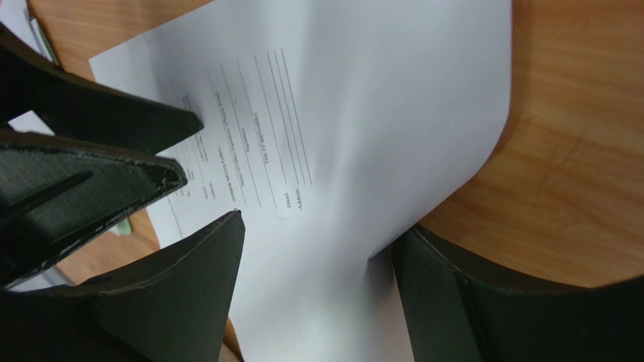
Q: How far is the spot at pixel [37, 302] away from the spot at pixel [187, 22]?
(A) 172 mm (B) 85 mm
A: A
Q: The spot at pixel [315, 199] is less than 300 mm from camera, true?
(A) Yes (B) No
A: A
Q: I want to know how far the spot at pixel [74, 52] is from the camera.
(A) 121 mm (B) 568 mm (C) 1234 mm (D) 262 mm
A: D
Q: Tell me the distance between the camera and the spot at pixel [463, 333].
(A) 73 mm (B) 121 mm
A: A
